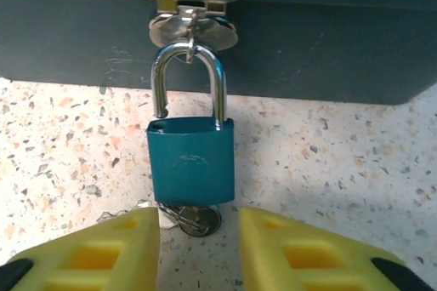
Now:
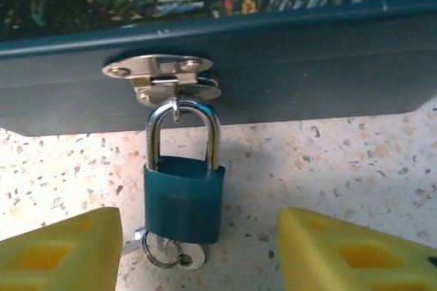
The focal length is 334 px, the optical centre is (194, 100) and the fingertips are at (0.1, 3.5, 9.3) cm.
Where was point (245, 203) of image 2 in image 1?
[249, 188]
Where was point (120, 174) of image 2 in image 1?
[117, 145]
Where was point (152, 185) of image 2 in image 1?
[157, 148]
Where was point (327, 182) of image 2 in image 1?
[332, 174]
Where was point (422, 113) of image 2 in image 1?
[425, 117]
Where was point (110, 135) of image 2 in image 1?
[110, 104]
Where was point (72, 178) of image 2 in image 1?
[63, 145]
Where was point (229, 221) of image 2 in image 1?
[232, 205]
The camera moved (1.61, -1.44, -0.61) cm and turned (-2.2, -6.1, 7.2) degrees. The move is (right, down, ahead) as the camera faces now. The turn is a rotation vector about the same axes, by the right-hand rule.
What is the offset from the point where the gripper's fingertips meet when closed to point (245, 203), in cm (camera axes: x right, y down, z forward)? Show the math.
Same point in image 1: (249, 188)
Lens distortion: small
Corrected for the turn = (249, 188) rotated by (2.2, 6.1, -7.2) degrees = (296, 167)
Shift in x = 296 - 245 = 51 px
Pixels from centre = 296 - 194 = 102 px
Depth = (focal length * move right - pixels from centre * move ahead) / shift = (334 * 1.61 - 102 * (-0.61)) / 51 = (537.74 - (-62.22)) / 51 = 599.96 / 51 = 11.8 cm
Right of the camera = (x - centre x) * depth / focal length = (245 - 194) * 11.8 / 334 = 1.8 cm
Down from the camera = (y - centre y) * depth / focal length = (203 - 100) * 11.8 / 334 = 3.6 cm
From the fingertips = (right, down, depth) - fingertips = (1.8, 3.6, 11.8) - (0.1, 3.5, 9.3) = (1.7, 0.1, 2.5) cm
Between the fingers? no
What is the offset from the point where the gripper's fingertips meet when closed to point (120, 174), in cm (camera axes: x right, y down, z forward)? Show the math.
Same point in image 1: (117, 145)
Lens distortion: small
Corrected for the turn = (117, 145) rotated by (2.2, 6.1, -7.2) degrees = (159, 138)
Shift in x = 159 - 120 = 39 px
Pixels from centre = 159 - 194 = -35 px
Depth = (focal length * move right - pixels from centre * move ahead) / shift = (334 * 1.61 - (-35) * (-0.61)) / 39 = (537.74 - 21.35) / 39 = 516.39 / 39 = 13.2 cm
Right of the camera = (x - centre x) * depth / focal length = (120 - 194) * 13.2 / 334 = -2.9 cm
Down from the camera = (y - centre y) * depth / focal length = (174 - 100) * 13.2 / 334 = 2.9 cm
From the fingertips = (right, down, depth) - fingertips = (-2.9, 2.9, 13.2) - (0.1, 3.5, 9.3) = (-3.0, -0.6, 3.9) cm
Between the fingers? no
